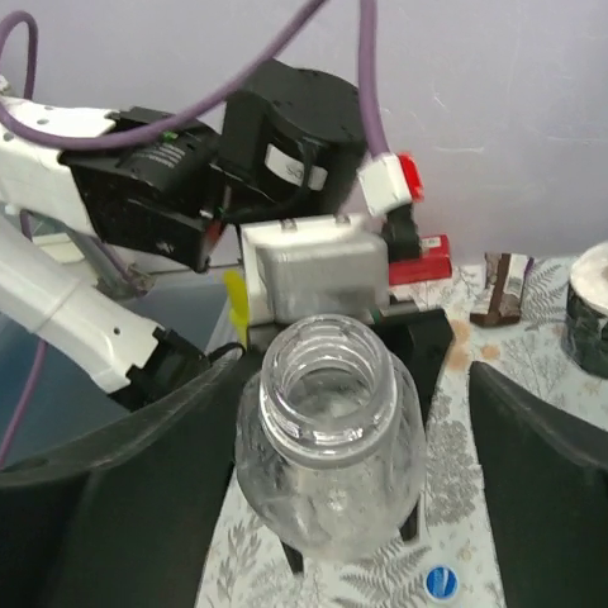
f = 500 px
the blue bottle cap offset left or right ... right by 2.6 inches
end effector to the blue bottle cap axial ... 0.2 inches
